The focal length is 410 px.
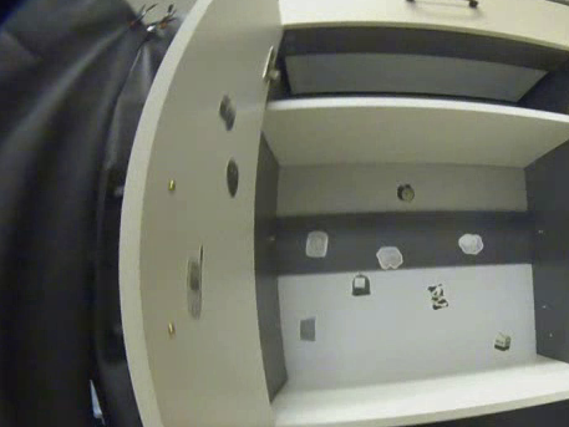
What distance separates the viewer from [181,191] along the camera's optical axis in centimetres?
26.8

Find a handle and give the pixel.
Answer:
[438, 1]

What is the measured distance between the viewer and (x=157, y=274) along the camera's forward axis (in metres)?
0.225

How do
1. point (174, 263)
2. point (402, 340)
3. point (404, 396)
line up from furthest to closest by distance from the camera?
point (402, 340)
point (404, 396)
point (174, 263)

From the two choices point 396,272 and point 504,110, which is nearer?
point 504,110

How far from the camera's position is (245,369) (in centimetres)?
36.1

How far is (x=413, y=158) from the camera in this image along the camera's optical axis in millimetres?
694

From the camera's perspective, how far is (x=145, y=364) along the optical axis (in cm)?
19.3

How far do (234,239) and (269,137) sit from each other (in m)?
0.283

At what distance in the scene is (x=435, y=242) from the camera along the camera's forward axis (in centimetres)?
67.0

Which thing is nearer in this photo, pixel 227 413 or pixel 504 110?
pixel 227 413

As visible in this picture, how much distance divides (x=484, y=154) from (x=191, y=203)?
557 mm

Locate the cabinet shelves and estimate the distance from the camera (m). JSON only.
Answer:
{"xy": [438, 394], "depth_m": 0.454}

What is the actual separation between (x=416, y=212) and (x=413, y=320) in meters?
0.222

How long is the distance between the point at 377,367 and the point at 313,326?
14.0cm

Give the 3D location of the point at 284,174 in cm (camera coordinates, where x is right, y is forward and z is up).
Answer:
(-0.4, 75.3, 8.1)

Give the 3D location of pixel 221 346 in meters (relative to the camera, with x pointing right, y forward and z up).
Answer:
(-0.058, 0.310, -0.115)

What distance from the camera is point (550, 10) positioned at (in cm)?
50.0

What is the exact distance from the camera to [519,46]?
20.35 inches
